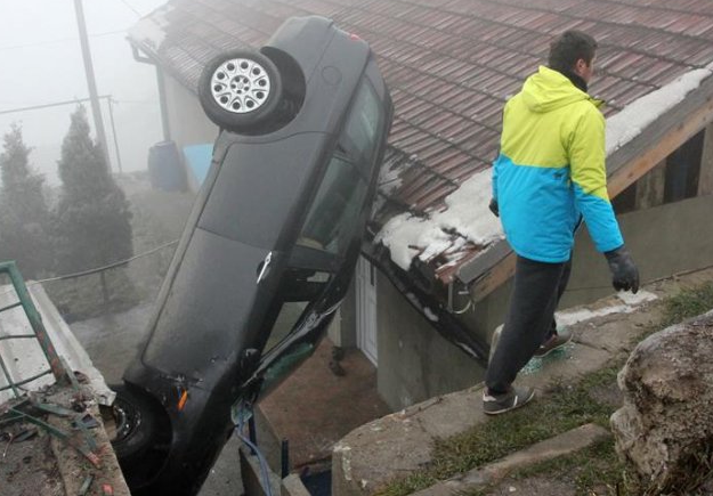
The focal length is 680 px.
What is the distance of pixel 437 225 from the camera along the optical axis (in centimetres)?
482

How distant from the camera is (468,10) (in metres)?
8.02

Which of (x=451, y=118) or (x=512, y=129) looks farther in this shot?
(x=451, y=118)

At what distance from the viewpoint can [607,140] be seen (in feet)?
15.1

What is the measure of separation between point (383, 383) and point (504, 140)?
485 cm

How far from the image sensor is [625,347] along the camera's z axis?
13.2 feet

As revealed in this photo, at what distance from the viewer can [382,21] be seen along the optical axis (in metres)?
8.91

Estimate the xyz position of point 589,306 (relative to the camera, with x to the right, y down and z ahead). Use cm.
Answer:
(153, 38, 454)

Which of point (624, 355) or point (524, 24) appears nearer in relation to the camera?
point (624, 355)

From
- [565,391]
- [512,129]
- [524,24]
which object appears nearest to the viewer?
[512,129]

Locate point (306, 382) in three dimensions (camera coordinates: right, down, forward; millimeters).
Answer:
(-576, 1541, 7836)

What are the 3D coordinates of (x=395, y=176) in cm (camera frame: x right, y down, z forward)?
(33, -61, 577)

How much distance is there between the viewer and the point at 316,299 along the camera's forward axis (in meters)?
5.27

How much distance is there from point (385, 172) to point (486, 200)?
1.34 meters

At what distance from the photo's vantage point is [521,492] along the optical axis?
9.26ft

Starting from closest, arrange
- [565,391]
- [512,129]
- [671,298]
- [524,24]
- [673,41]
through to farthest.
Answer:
[512,129] < [565,391] < [671,298] < [673,41] < [524,24]

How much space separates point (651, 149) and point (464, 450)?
2644 mm

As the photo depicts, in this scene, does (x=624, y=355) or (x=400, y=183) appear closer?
(x=624, y=355)

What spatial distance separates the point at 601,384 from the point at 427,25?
5606 mm

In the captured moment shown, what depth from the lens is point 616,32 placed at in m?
6.01

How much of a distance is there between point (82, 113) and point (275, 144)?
9724 mm

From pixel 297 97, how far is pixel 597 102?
9.44ft

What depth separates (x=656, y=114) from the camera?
15.3 feet
